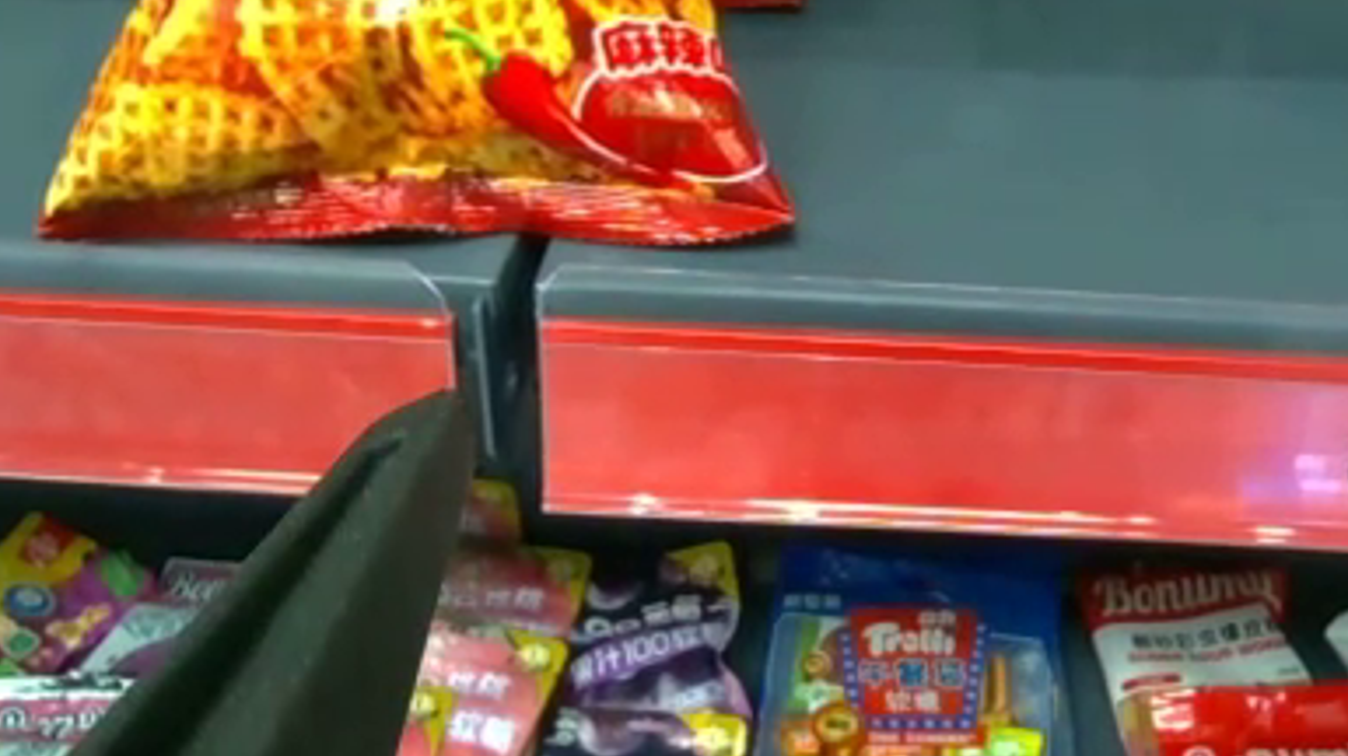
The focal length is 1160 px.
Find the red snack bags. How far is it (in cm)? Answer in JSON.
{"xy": [418, 50], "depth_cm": 19.2}
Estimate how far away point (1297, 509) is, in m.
0.206
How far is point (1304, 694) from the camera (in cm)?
53.3
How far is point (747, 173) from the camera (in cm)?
21.6
